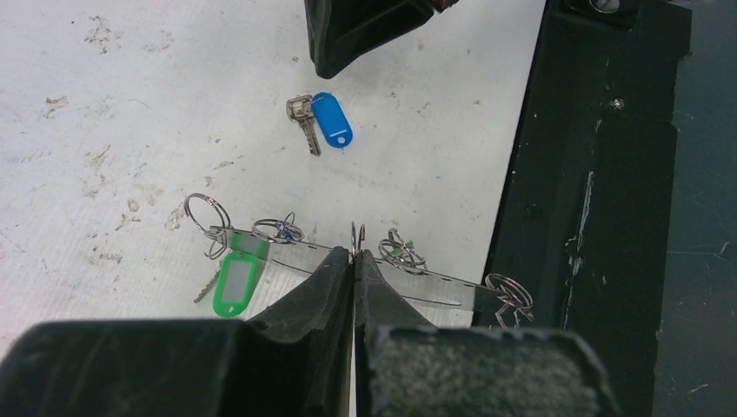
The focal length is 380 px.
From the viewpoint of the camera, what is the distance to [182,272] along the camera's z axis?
261 mm

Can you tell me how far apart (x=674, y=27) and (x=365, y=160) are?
0.329 m

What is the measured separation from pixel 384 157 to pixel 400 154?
0.013 meters

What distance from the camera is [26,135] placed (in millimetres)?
278

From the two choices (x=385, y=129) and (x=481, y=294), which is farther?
(x=385, y=129)

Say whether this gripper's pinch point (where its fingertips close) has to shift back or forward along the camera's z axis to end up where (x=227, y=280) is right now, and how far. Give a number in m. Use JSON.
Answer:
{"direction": "forward", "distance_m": 0.112}

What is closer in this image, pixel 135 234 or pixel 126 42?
pixel 135 234

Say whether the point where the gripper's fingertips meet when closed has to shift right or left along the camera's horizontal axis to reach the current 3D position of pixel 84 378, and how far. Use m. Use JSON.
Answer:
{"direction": "left", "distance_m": 0.018}

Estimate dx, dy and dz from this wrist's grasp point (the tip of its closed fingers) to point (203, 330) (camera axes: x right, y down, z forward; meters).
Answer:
(-0.009, -0.007, -0.117)

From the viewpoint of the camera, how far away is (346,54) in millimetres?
224

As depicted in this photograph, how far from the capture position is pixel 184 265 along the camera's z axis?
262 millimetres

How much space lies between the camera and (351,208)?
11.13 inches

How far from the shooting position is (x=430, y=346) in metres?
0.032

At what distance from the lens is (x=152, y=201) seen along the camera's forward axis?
0.892 ft

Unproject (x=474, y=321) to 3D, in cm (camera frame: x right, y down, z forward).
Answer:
(7.8, 7.8, 27.1)

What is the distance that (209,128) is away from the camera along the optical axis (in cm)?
29.0

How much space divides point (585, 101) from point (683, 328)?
0.640 ft

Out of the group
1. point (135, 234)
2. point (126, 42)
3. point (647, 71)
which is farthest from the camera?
point (647, 71)

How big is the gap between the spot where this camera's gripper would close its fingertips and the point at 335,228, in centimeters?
13.0

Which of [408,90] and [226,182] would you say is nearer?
[226,182]

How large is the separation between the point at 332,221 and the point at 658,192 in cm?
26.7

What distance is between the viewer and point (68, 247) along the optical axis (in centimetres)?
25.9

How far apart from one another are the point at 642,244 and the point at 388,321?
302 mm

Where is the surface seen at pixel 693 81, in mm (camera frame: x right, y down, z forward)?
(298, -120, 339)

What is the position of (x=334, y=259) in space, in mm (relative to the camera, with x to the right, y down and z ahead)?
(-11, 15, 126)

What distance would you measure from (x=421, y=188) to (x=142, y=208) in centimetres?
20.6

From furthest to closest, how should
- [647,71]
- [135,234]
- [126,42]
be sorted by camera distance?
[647,71], [126,42], [135,234]
